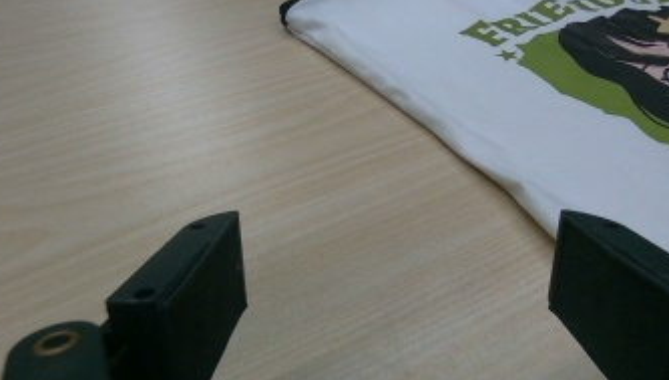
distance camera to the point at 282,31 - 283 mm
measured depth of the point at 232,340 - 131 mm
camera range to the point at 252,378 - 122 mm
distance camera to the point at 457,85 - 223 mm
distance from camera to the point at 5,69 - 256 mm
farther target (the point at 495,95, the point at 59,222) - the point at 495,95
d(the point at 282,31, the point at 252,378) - 223 mm
